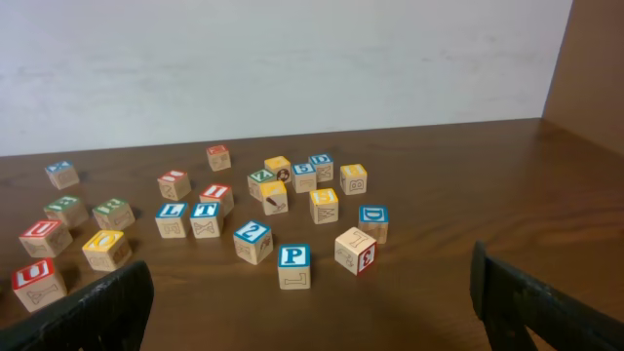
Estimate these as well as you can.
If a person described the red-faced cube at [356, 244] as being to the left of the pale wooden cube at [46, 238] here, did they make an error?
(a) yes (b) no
(a) yes
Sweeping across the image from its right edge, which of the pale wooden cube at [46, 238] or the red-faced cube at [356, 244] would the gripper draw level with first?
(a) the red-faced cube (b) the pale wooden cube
(a) the red-faced cube
